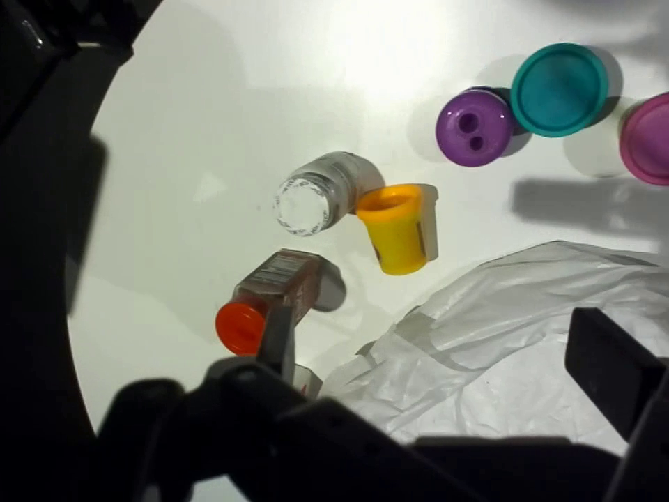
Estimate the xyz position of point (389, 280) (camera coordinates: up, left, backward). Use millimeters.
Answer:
(-25, -46, -427)

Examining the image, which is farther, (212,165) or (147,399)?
(212,165)

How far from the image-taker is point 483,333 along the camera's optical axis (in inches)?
13.30

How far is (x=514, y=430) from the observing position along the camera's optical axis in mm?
432

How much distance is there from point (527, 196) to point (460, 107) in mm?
96

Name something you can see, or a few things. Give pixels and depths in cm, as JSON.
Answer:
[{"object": "white pill bottle", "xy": [326, 190], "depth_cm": 32.0}, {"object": "round counter", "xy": [180, 250], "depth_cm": 48.7}, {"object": "red-capped spice bottle", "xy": [279, 283], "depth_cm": 37.2}, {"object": "yellow tub", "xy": [398, 233], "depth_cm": 35.7}, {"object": "crinkled white plastic bag", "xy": [522, 369], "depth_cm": 40.9}, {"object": "upright purple container", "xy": [476, 128], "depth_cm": 31.0}]

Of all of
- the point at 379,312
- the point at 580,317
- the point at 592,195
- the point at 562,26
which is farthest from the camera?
the point at 379,312

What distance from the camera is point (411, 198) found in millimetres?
361

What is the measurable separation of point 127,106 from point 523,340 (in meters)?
0.37

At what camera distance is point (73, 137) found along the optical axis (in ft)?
1.57

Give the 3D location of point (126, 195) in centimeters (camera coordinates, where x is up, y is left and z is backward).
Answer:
(5.2, 19.6, -48.4)

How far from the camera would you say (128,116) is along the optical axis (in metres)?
0.45

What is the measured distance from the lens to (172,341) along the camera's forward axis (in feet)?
1.75

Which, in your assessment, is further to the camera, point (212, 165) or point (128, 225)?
point (128, 225)

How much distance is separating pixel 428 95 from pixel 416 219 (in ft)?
0.29

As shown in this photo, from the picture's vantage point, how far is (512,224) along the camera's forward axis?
0.38 meters

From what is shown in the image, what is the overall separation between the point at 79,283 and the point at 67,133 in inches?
6.33

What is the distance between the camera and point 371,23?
0.36 m
